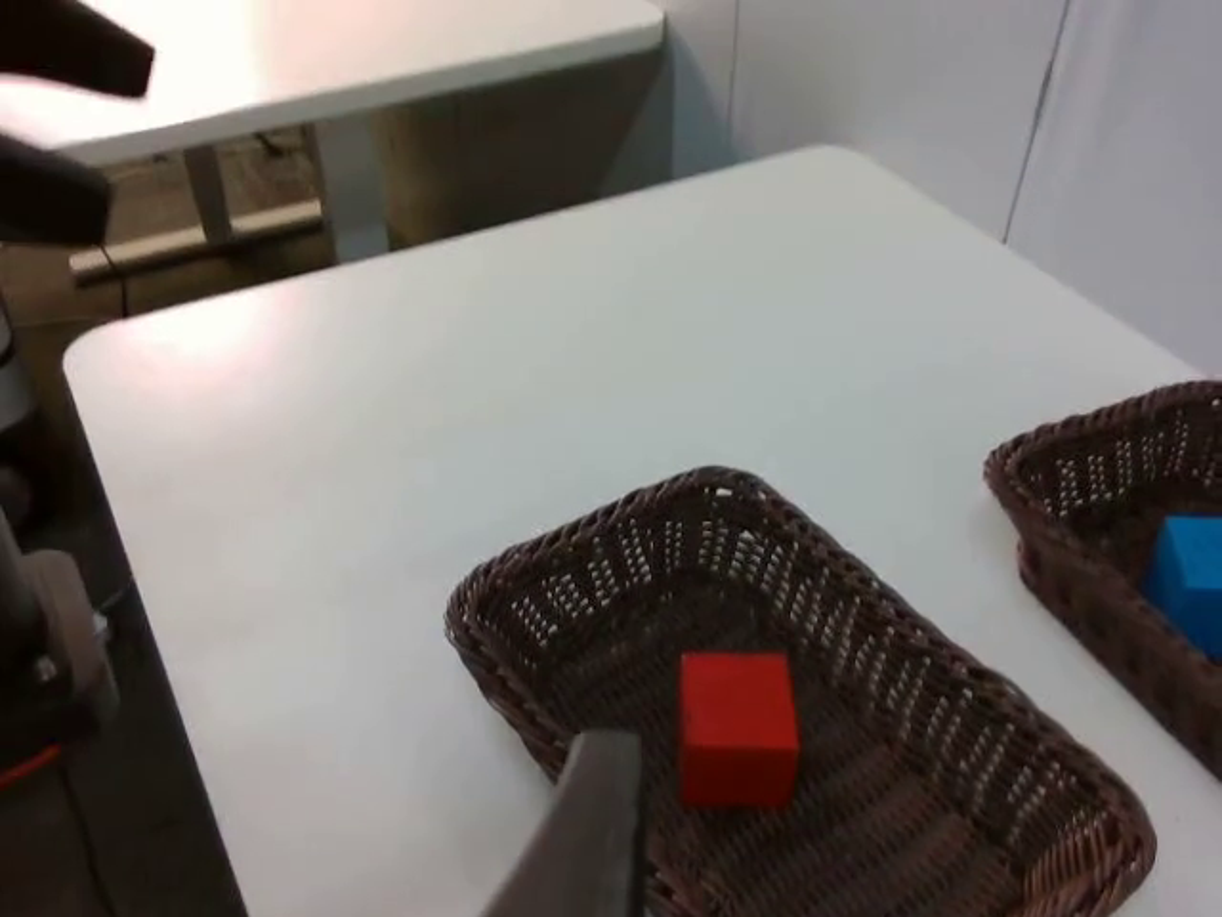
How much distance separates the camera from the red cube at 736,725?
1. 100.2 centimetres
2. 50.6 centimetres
2. 50.6 centimetres
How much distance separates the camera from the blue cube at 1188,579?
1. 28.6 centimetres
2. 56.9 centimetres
2. 56.9 centimetres
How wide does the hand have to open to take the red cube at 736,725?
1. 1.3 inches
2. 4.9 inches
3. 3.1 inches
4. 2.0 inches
4. 2.0 inches
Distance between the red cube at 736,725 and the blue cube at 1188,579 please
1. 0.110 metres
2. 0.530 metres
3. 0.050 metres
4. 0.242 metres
4. 0.242 metres
